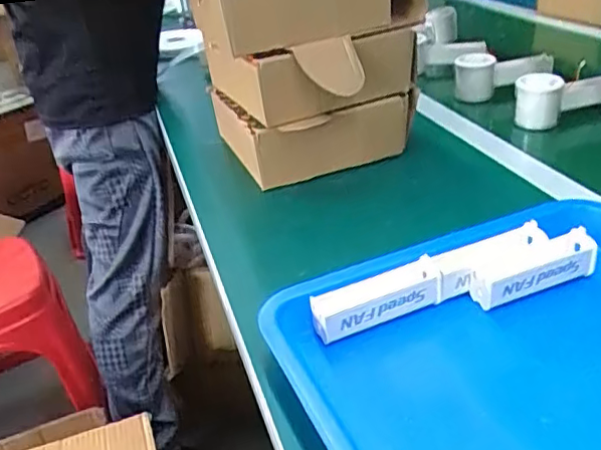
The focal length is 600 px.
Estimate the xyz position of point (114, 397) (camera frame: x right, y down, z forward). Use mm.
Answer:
(-348, 321, 1117)

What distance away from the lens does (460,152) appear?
25.79 inches

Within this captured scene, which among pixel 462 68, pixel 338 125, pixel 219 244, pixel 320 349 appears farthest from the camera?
pixel 462 68

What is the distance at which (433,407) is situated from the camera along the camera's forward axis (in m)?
0.475

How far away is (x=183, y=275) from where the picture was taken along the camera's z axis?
112.7 centimetres

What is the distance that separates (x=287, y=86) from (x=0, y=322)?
0.732m

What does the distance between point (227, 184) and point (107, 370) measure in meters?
0.489

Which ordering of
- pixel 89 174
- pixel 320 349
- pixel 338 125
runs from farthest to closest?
pixel 89 174, pixel 338 125, pixel 320 349

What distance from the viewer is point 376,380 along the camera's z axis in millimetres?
468

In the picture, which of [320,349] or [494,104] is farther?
[494,104]

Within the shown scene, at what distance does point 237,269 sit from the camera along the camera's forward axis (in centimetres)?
74.9

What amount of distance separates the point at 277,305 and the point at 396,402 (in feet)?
0.397

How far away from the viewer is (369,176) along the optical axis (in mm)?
724

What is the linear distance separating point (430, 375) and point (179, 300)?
0.743m

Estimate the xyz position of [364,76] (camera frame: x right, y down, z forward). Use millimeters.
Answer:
(76, -176, 709)

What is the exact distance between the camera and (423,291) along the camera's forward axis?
0.468 metres

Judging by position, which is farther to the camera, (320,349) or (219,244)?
(219,244)

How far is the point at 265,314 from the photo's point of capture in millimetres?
455

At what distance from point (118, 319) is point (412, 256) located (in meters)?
0.744

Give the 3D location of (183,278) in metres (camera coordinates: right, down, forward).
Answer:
(-0.218, 0.100, 1.117)

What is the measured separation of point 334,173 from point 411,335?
1.049 ft

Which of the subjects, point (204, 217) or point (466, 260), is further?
point (204, 217)

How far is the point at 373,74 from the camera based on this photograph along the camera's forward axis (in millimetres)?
714
